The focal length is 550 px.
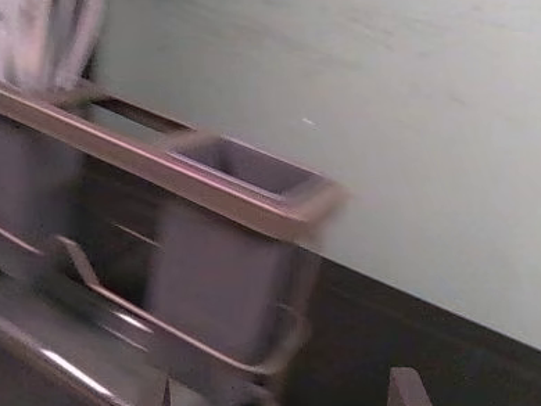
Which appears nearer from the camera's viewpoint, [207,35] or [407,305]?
[407,305]

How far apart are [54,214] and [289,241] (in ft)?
0.548

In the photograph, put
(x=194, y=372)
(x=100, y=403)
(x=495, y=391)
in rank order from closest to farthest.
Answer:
(x=194, y=372) < (x=100, y=403) < (x=495, y=391)

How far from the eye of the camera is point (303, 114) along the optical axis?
832 millimetres

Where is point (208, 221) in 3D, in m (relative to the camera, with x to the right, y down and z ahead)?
(-0.028, 0.008, 0.249)

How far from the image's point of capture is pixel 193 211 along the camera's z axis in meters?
0.251

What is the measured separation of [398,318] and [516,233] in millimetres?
367

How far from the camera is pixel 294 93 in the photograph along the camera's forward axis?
82.9cm

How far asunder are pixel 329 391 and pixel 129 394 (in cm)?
13.8

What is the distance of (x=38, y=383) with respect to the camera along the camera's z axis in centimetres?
31.4

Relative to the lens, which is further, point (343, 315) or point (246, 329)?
point (343, 315)

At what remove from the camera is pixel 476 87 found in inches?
28.46

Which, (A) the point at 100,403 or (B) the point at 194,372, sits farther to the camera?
(A) the point at 100,403

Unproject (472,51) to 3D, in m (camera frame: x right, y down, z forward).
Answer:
(0.260, -0.196, 0.712)

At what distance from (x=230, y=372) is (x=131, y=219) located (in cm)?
29.0

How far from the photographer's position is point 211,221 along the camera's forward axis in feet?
0.812

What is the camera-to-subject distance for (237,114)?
879 millimetres

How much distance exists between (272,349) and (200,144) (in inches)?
4.33

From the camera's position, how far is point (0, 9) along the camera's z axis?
282mm

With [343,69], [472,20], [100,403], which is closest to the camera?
[100,403]

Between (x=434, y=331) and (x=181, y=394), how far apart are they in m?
0.240

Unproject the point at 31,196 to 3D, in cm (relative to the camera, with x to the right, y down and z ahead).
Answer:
(-13.8, -0.4, 30.7)

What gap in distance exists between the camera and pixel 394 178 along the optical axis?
0.806 m
